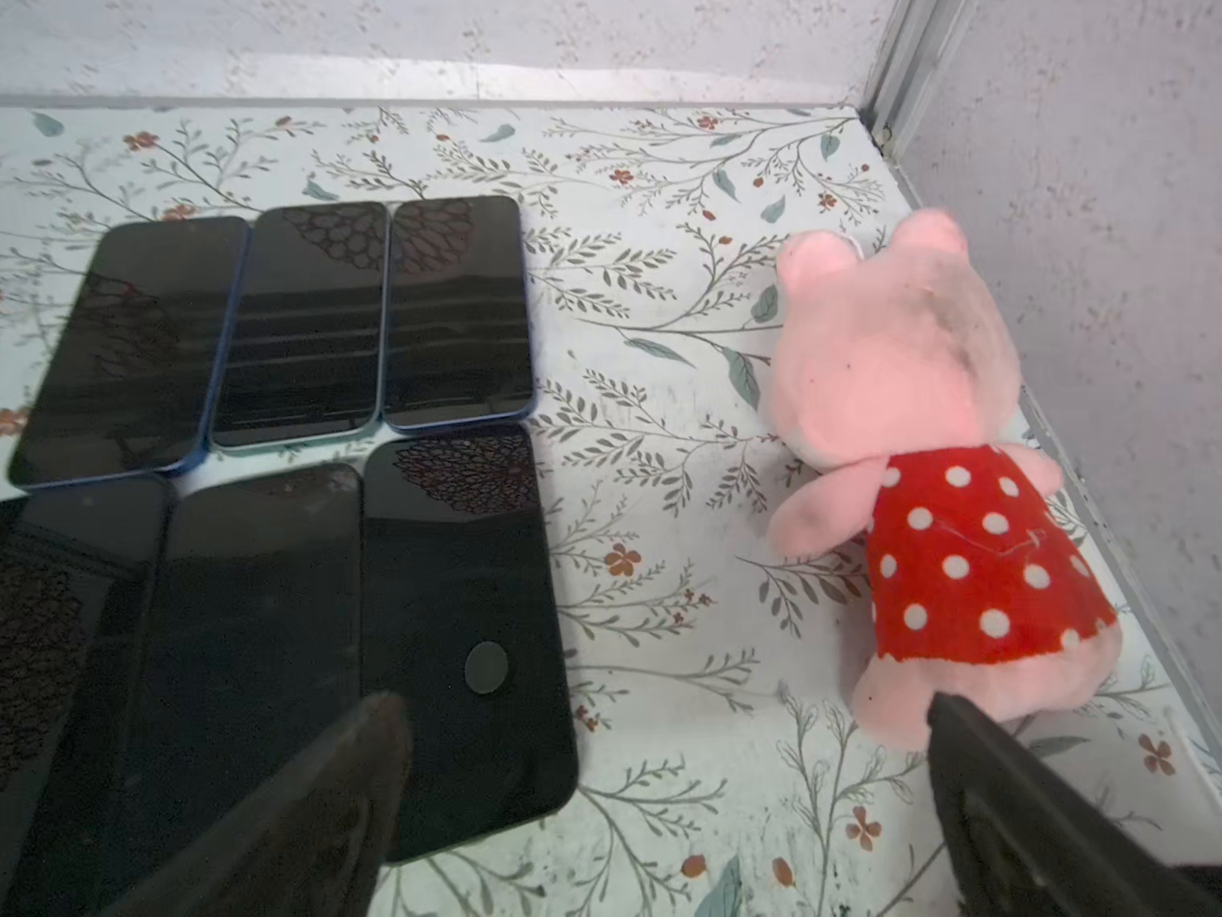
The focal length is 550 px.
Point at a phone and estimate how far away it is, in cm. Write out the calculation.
Location: (459, 634)
Edge pixels: (360, 654), (558, 625)
Size in the image = sqrt((558 - 360)^2 + (654 - 625)^2) = 200 px
Real size ≈ 7.4 cm
Depth = focal length * real size / size in the image = 550 * 7.4 / 200 = 20.4 cm
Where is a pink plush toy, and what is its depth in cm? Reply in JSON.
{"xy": [892, 397], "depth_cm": 20.6}
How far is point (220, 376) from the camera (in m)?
0.26
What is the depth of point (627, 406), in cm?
27.8
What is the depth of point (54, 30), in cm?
36.1
